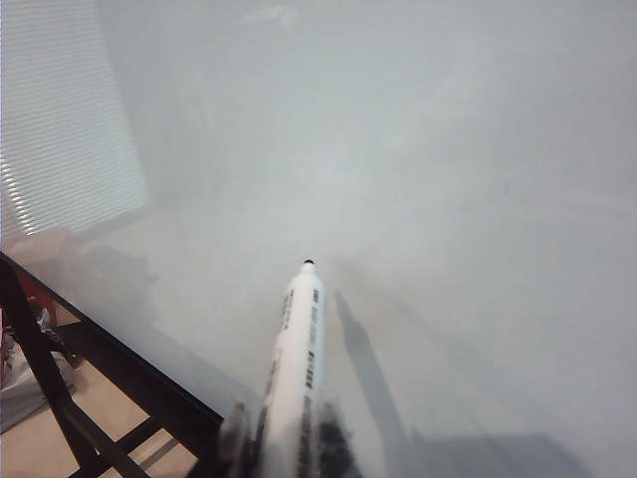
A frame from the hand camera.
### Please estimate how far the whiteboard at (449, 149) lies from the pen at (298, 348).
87 millimetres.

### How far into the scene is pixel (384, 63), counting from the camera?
166 millimetres.

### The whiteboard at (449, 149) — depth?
159 millimetres.

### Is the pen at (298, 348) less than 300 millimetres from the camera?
Yes.

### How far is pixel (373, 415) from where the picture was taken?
251 millimetres.

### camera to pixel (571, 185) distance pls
137 millimetres.

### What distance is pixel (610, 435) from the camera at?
159 millimetres.

